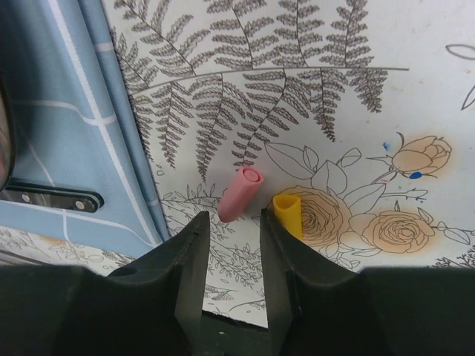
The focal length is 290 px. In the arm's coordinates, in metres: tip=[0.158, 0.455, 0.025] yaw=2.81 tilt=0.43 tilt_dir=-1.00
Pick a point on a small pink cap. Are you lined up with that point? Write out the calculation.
Small pink cap: at (240, 193)
Going straight down, the gripper lands at: (235, 218)
Offset right in the picture ~ 0.003 m
Offset up in the picture ~ 0.018 m
Picture right, in the arm's axes = (cos(yaw), sin(yaw)) = (cos(2.81), sin(2.81)) = (-0.946, 0.326)
Picture up, in the arm's axes = (-sin(yaw), cos(yaw)) = (-0.326, -0.946)
Move = offset right * picture right + offset up * picture up = 0.003 * (-0.946, 0.326) + 0.018 * (-0.326, -0.946) = (-0.009, -0.016) m
Goal = tip + move = (0.158, 0.455) + (-0.009, -0.016) = (0.149, 0.439) m
Length of the move = sqrt((-0.009)**2 + (-0.016)**2) = 0.018 m
Lined up (within 0.02 m)? 0.018 < 0.02, so yes
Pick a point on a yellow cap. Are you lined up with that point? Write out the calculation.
Yellow cap: at (287, 208)
Going straight down, the gripper lands at: (235, 218)
Offset right in the picture ~ 0.026 m
Offset up in the picture ~ 0.014 m
Picture right, in the arm's axes = (cos(yaw), sin(yaw)) = (cos(2.81), sin(2.81)) = (-0.946, 0.326)
Picture up, in the arm's axes = (-sin(yaw), cos(yaw)) = (-0.326, -0.946)
Move = offset right * picture right + offset up * picture up = 0.026 * (-0.946, 0.326) + 0.014 * (-0.326, -0.946) = (-0.029, -0.005) m
Goal = tip + move = (0.158, 0.455) + (-0.029, -0.005) = (0.129, 0.450) m
Length of the move = sqrt((-0.029)**2 + (-0.005)**2) = 0.029 m
Lined up (within 0.02 m)? 0.029 >= 0.02, so no
